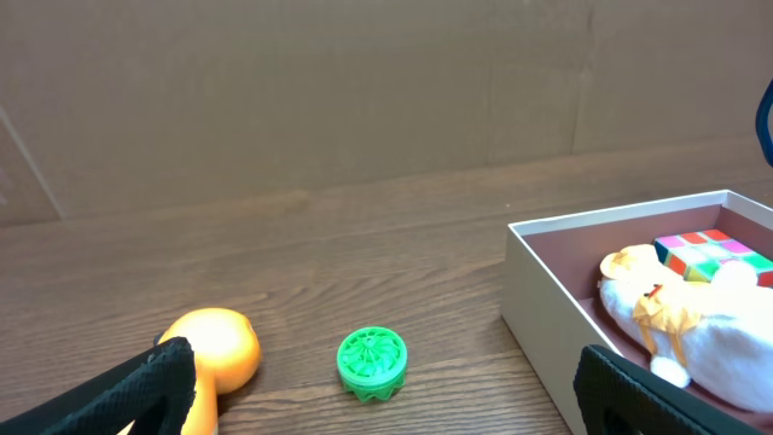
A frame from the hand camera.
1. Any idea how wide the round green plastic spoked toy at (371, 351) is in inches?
1.9
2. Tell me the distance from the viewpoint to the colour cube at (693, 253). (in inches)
11.8
